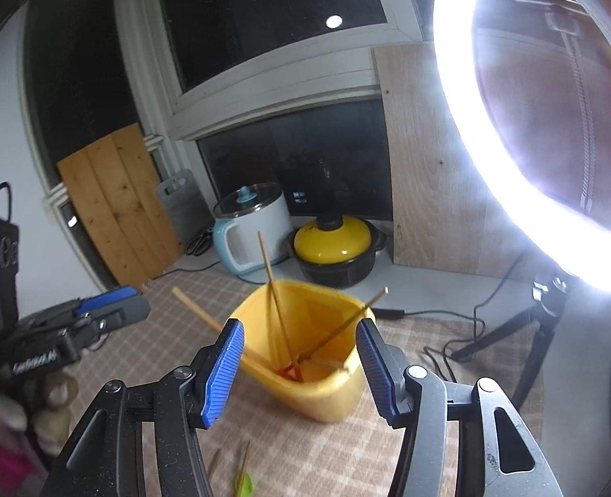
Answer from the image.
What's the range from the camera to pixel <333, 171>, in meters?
0.578 m
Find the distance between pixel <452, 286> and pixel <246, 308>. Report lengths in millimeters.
357 mm
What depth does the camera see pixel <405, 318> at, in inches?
14.5 in
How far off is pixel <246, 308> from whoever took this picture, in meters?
0.272 m
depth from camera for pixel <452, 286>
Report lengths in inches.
15.7 in
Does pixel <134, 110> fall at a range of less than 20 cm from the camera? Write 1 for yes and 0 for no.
0
